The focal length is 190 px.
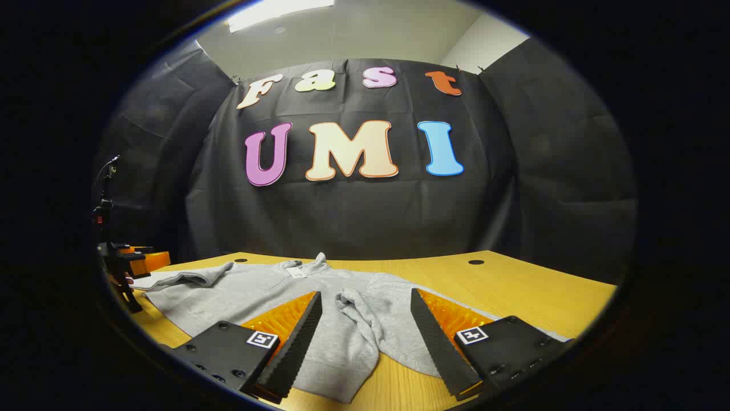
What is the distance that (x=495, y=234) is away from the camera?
638mm

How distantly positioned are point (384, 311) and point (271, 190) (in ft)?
2.272

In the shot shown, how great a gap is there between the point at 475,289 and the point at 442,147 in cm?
61.6

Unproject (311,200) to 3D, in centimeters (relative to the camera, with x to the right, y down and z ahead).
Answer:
(-21.5, -4.7, 70.3)

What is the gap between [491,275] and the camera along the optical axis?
0.357 m

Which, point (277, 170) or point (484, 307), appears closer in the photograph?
point (484, 307)

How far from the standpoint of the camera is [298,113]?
71.3cm

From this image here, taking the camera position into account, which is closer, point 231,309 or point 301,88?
point 231,309

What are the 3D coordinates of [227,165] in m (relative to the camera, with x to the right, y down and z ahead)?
(-0.725, -0.268, 0.723)

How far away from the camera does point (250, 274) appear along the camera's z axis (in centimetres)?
39.0

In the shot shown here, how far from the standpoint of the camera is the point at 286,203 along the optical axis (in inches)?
27.87

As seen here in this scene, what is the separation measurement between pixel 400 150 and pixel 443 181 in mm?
222

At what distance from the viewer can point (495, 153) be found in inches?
25.45

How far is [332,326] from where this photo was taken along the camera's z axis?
218 mm

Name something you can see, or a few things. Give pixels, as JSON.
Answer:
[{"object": "wooden worktop", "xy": [513, 285]}]

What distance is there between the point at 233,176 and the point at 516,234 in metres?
1.402

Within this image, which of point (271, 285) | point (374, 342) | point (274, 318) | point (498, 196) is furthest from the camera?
point (498, 196)

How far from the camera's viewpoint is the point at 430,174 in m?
0.672
